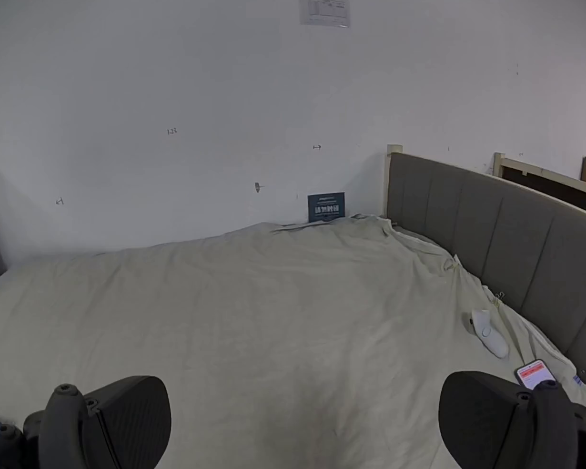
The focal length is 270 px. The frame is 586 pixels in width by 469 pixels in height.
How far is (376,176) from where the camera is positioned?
49.15 inches

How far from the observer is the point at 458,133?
4.048 feet

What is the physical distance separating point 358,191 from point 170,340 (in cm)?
102.9

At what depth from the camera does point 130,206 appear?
42.37 inches

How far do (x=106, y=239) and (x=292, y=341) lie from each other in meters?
1.072

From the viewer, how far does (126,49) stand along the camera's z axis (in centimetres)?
82.5

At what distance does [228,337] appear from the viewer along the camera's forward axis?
0.558m

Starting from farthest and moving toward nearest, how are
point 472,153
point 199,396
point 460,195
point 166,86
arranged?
point 472,153 > point 166,86 > point 460,195 > point 199,396

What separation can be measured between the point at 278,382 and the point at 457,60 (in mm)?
1622

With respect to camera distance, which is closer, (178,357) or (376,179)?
(178,357)

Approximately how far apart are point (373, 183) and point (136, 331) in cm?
114.6

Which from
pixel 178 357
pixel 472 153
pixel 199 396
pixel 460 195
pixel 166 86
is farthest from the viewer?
pixel 472 153

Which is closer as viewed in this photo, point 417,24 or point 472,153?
point 417,24

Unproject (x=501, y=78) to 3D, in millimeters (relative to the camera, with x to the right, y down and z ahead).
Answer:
(1235, -965, 1133)

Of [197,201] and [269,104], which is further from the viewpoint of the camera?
[197,201]

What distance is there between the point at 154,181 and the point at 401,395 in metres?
1.154

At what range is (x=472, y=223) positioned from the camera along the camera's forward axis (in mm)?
651

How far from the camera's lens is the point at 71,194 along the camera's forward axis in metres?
0.991

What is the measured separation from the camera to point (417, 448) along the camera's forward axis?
30.0 cm

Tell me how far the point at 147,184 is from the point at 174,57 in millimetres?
547

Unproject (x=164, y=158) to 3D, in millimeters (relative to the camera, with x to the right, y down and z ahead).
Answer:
(-544, -325, 1038)

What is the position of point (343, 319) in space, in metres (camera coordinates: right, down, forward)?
(0.114, 0.193, 0.587)

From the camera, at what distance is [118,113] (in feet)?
3.033
